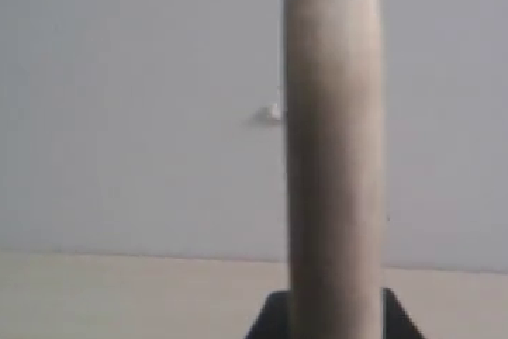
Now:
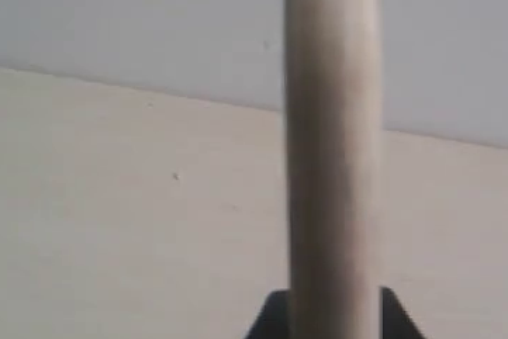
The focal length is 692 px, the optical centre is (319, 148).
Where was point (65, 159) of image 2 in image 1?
hidden
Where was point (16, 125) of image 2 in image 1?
[233, 297]
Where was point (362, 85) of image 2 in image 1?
moved
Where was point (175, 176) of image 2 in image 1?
hidden
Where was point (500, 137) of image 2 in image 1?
out of view
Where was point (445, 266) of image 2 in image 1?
out of view
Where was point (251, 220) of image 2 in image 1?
out of view
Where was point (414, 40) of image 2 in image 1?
out of view
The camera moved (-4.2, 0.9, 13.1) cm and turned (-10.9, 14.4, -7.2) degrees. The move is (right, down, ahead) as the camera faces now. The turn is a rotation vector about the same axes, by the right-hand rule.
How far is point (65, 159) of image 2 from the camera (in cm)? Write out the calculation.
Match in image 1: hidden, so can't triangulate
Estimated depth ≈ 33.5 cm
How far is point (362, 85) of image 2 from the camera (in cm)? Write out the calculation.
Match in image 1: it moved, so can't triangulate
Estimated depth ≈ 7.1 cm
